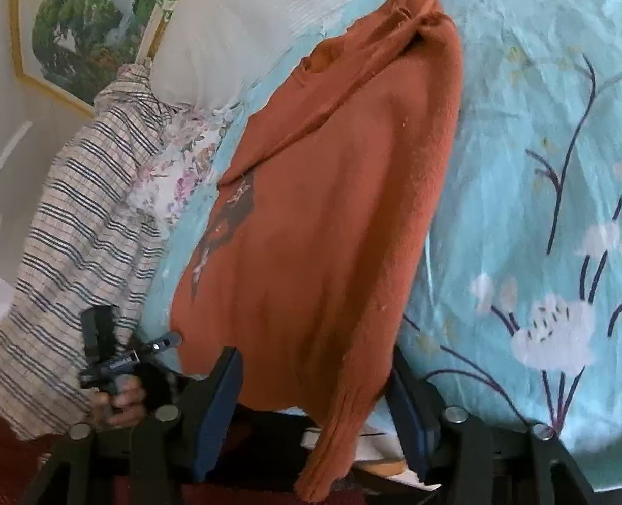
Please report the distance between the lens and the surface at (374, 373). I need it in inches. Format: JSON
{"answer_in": 4}
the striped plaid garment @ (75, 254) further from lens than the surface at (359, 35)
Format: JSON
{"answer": true}
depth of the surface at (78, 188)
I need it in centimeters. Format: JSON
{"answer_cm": 71}
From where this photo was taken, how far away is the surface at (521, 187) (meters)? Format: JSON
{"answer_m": 0.08}
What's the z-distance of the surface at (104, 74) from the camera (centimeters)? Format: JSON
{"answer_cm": 111}
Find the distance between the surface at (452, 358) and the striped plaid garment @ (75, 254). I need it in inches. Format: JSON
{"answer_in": 35}
